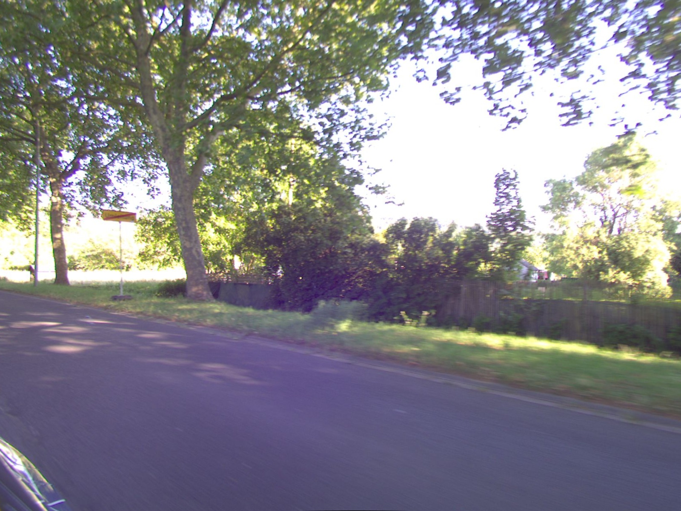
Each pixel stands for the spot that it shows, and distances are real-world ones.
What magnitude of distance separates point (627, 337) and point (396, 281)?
305 inches

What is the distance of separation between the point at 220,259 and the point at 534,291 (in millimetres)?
15636

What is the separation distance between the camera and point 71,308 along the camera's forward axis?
13053mm

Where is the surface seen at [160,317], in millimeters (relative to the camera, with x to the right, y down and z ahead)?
(-4333, 1458, 10461)

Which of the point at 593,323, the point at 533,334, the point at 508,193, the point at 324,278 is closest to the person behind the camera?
the point at 593,323

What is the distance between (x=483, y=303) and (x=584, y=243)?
27.0 metres

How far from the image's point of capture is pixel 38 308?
1337 centimetres

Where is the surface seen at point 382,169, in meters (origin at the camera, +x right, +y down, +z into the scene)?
(1.24, -2.43, 12.28)

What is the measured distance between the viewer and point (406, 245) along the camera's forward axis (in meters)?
16.1

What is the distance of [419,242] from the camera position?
15492mm

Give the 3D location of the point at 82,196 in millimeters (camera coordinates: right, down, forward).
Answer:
(-15673, -3459, 26561)

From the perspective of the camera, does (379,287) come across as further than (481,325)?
Yes

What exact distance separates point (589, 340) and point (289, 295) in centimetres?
1118

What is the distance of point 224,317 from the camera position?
9.62 metres

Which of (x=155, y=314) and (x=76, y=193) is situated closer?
(x=155, y=314)

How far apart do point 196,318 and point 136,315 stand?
97.5 inches

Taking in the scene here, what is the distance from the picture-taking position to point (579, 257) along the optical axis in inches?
1411

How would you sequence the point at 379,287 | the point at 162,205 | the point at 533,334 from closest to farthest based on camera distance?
the point at 533,334 → the point at 379,287 → the point at 162,205

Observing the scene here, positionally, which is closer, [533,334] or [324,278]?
[533,334]

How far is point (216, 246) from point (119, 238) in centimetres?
6595

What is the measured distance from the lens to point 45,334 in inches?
347

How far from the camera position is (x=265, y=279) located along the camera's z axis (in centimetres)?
2062

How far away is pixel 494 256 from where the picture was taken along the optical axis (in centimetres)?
1355
